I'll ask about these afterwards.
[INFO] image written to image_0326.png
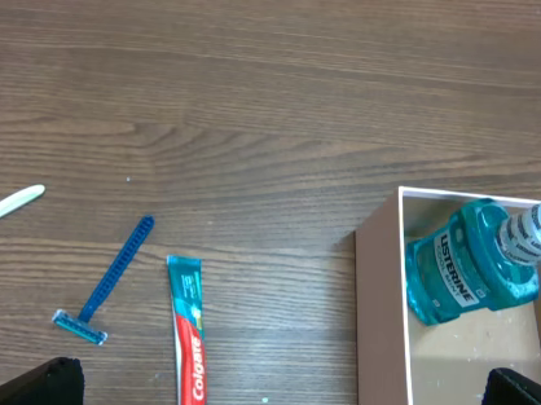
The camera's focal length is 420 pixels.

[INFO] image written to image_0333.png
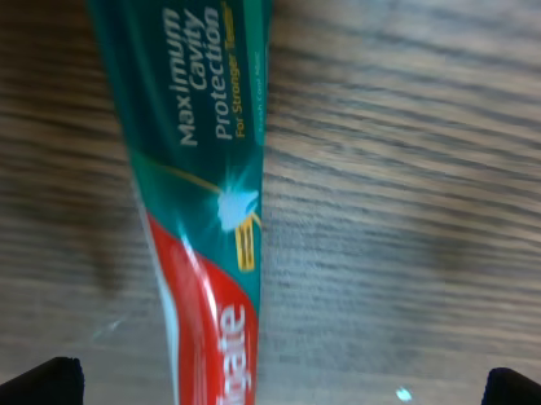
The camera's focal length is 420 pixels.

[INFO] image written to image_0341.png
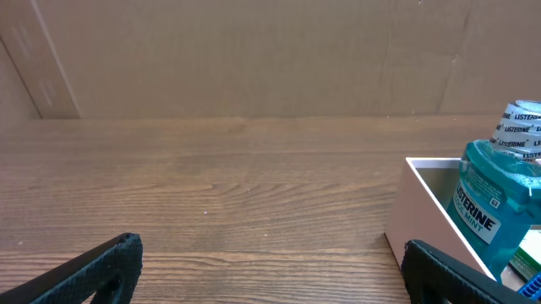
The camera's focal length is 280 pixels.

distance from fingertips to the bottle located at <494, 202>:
19.8 centimeters
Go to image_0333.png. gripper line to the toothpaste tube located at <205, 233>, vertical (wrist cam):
up by 3.9 centimeters
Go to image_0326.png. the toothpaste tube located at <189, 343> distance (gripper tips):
25.3 centimeters
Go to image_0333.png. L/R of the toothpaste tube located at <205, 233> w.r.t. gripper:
left
